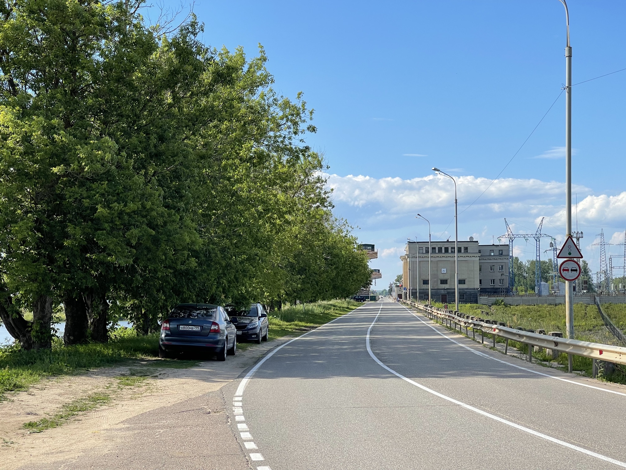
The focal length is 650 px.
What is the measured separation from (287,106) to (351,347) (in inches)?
528

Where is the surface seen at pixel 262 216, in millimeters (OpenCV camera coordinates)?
(-2067, -773, 26578)

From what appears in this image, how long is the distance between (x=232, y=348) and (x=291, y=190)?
2376 centimetres

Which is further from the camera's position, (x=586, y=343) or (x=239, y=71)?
(x=239, y=71)

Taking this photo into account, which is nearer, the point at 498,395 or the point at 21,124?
the point at 498,395

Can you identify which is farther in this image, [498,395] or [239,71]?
[239,71]

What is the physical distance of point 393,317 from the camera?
193 ft

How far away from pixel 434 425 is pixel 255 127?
2357 cm

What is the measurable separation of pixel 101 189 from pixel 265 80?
1686 centimetres

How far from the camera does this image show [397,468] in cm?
621

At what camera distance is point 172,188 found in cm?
1938

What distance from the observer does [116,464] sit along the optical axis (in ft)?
21.6

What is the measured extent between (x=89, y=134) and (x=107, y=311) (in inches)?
300

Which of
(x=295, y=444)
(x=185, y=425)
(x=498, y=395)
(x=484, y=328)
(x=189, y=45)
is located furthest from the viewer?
(x=484, y=328)

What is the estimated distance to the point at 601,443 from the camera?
286 inches

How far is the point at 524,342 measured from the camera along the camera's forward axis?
18.7 metres

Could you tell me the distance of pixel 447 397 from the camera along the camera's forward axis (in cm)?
1114

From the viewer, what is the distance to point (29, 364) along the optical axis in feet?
49.3

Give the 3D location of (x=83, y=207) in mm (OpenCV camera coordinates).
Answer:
(-5825, -703, 16438)

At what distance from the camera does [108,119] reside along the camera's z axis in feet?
61.0

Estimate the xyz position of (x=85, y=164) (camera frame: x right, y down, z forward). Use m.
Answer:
(-5.40, -1.67, 15.36)

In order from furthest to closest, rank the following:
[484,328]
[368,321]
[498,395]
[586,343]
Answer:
[368,321] → [484,328] → [586,343] → [498,395]

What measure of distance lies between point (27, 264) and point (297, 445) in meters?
10.8
